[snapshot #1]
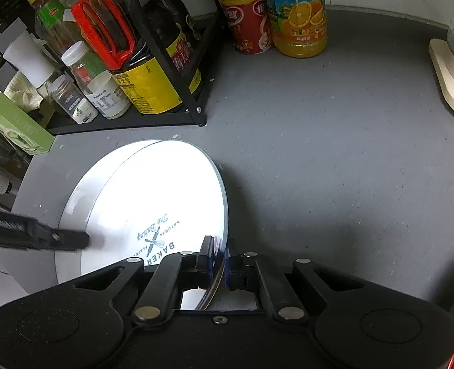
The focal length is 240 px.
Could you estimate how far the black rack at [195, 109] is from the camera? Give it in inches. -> 10.5 inches
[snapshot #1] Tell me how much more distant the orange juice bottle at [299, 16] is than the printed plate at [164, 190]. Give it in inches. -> 1.5 inches
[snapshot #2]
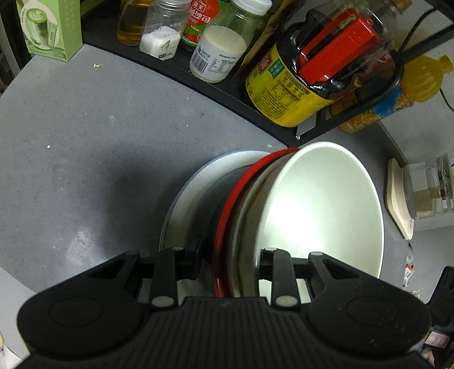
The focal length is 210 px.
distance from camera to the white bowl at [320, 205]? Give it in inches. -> 7.2 inches
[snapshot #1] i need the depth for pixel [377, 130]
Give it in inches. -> 8.8 inches
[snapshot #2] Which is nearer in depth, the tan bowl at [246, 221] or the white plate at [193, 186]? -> The tan bowl
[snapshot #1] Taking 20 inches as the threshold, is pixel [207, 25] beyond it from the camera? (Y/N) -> N
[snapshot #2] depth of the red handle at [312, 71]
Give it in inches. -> 6.6 inches
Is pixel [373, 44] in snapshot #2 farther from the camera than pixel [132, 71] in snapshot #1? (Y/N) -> N
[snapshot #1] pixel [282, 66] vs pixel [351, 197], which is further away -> Pixel [282, 66]
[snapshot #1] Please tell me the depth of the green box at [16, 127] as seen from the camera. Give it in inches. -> 12.1 inches
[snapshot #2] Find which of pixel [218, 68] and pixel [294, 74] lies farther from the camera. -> Pixel [218, 68]
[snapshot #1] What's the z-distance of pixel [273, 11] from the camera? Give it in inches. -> 9.7 inches
